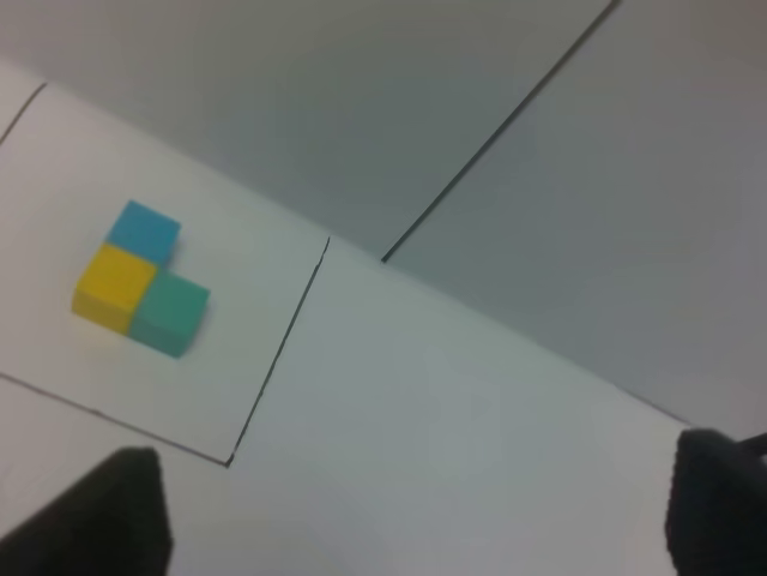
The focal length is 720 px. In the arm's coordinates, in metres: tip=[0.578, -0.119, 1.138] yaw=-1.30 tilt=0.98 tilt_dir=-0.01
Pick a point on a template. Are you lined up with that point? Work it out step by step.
Template: pixel (133, 282)
Spot straight below the gripper: below the picture
Offset right in the picture ≈ -0.041 m
Offset up in the picture ≈ 0.221 m
Picture right, in the arm's axes = (cos(yaw), sin(yaw)) = (cos(-1.30), sin(-1.30)) = (0.267, -0.964)
Picture up, in the arm's axes = (-sin(yaw), cos(yaw)) = (0.964, 0.267)
Move = offset right * picture right + offset up * picture up = -0.041 * (0.267, -0.964) + 0.221 * (0.964, 0.267) = (0.202, 0.099) m
Goal = tip + move = (0.578, -0.119) + (0.202, 0.099) = (0.780, -0.020) m
Distance to move = sqrt(0.202^2 + 0.099^2) = 0.225 m
Lined up (within 0.02 m)? 0.225 >= 0.02, so no
